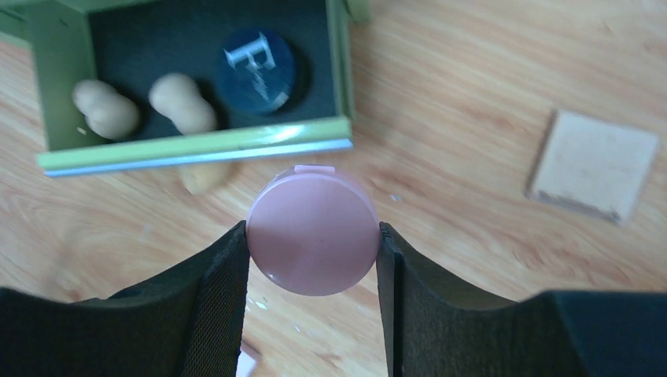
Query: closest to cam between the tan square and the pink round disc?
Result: In this photo, of the tan square and the pink round disc, the one closer to the camera is the pink round disc.
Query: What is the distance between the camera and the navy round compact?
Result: The estimated depth of the navy round compact from the camera is 9.9 in.
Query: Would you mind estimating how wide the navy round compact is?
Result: From the image, the width of the navy round compact is estimated at 2.5 in.
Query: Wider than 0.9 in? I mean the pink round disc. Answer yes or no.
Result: yes
